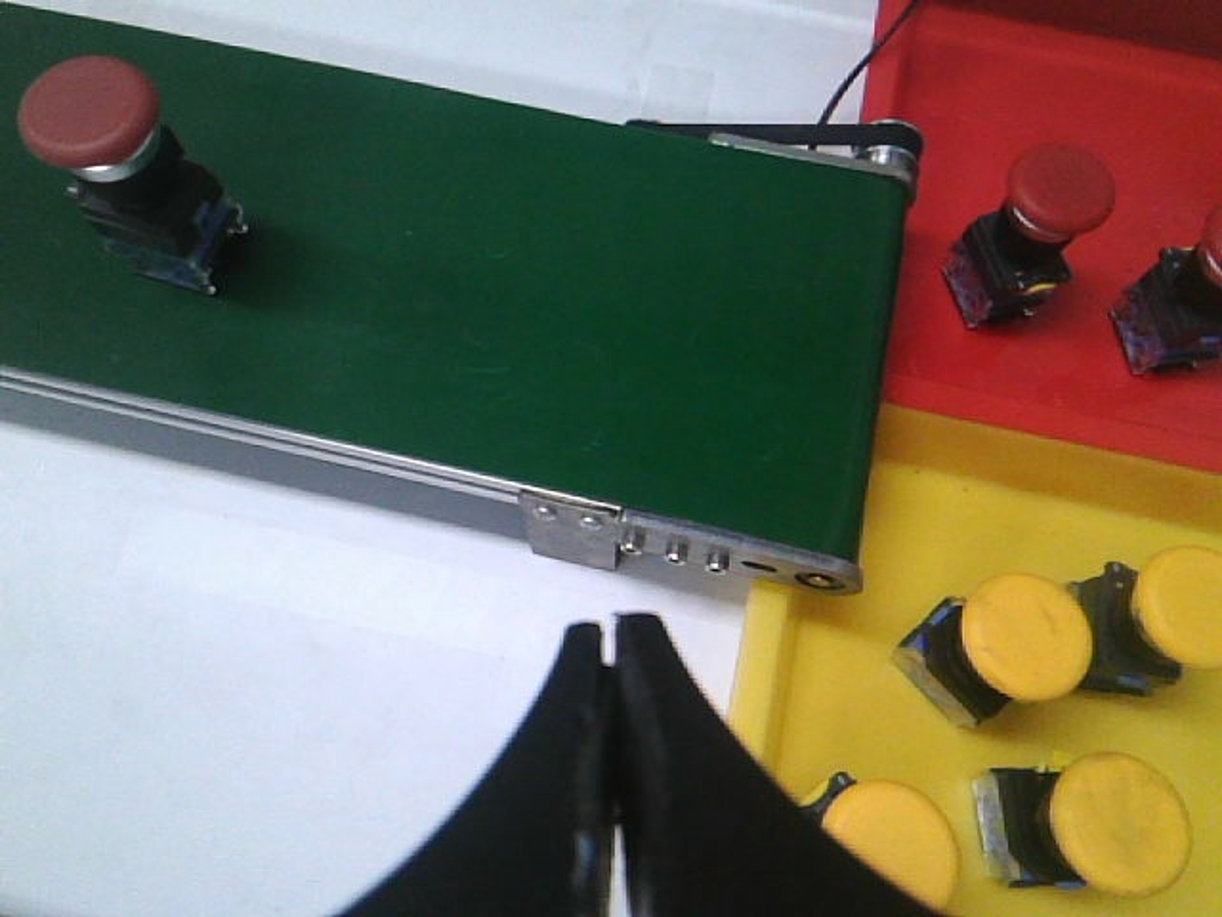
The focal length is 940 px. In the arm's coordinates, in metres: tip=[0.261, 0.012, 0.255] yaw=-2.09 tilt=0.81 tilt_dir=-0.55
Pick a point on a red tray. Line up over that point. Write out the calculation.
Red tray: pixel (1129, 411)
Going straight down, the gripper lands at: (608, 822)
Error right in the image ≈ 0.215 m
Error up in the image ≈ 0.153 m
Image right, in the arm's axes = (cos(yaw), sin(yaw)) = (cos(-2.09), sin(-2.09)) = (-0.496, -0.868)
Image up, in the arm's axes = (-sin(yaw), cos(yaw)) = (0.868, -0.496)
Move = error right * image right + error up * image up = 0.215 * (-0.496, -0.868) + 0.153 * (0.868, -0.496) = (0.026, -0.263) m
Goal = tip + move = (0.261, 0.012) + (0.026, -0.263) = (0.287, -0.251) m
Length of the move = sqrt(0.026^2 + (-0.263)^2) = 0.264 m
Lined up before moving (within 0.02 m)? 0.264 >= 0.02, so no
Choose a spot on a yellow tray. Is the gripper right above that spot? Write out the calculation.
Yellow tray: pixel (812, 719)
Going straight down, the gripper lands at: (608, 822)
Error right in the image ≈ 0.074 m
Error up in the image ≈ 0.033 m
Image right, in the arm's axes = (cos(yaw), sin(yaw)) = (cos(-2.09), sin(-2.09)) = (-0.496, -0.868)
Image up, in the arm's axes = (-sin(yaw), cos(yaw)) = (0.868, -0.496)
Move = error right * image right + error up * image up = 0.074 * (-0.496, -0.868) + 0.033 * (0.868, -0.496) = (-0.008, -0.081) m
Goal = tip + move = (0.261, 0.012) + (-0.008, -0.081) = (0.253, -0.069) m
Length of the move = sqrt((-0.008)^2 + (-0.081)^2) = 0.081 m
Lined up (within 0.02 m)? 0.081 >= 0.02, so no
